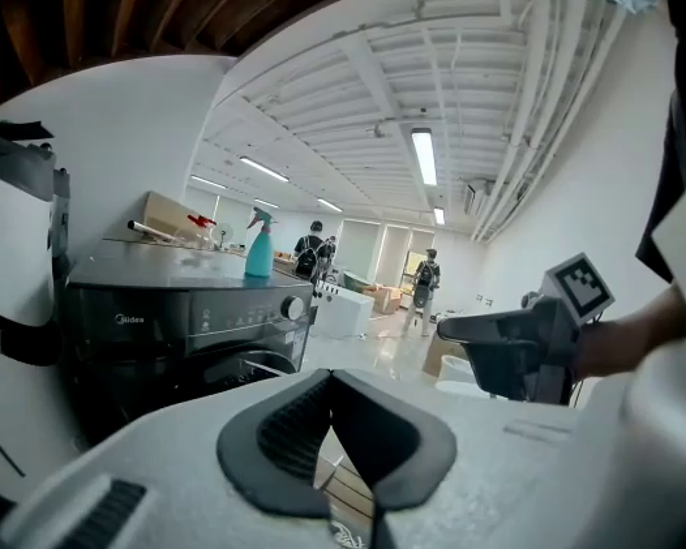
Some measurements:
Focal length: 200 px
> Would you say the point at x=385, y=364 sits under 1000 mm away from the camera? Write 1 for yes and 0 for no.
0
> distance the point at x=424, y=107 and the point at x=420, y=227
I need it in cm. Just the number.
355.2
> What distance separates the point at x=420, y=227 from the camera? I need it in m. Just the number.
4.948
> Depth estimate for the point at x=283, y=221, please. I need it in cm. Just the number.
542.5
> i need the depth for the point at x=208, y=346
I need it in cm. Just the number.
33.6
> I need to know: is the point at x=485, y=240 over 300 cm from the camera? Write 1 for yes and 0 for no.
1
